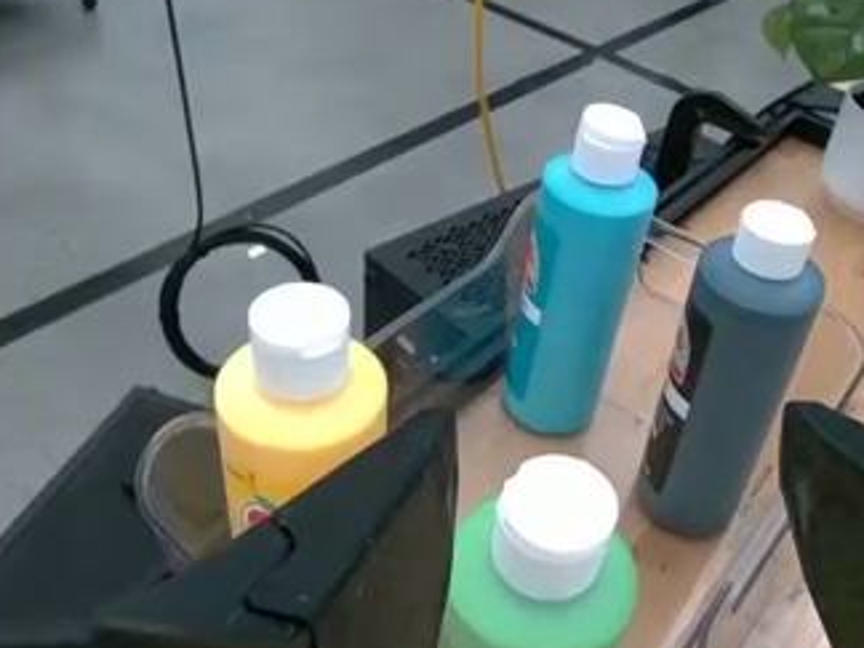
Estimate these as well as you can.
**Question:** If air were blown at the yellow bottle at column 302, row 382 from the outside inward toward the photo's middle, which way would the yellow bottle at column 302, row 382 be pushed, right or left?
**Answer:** right

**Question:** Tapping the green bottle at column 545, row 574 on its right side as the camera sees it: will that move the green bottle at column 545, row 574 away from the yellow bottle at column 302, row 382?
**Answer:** no

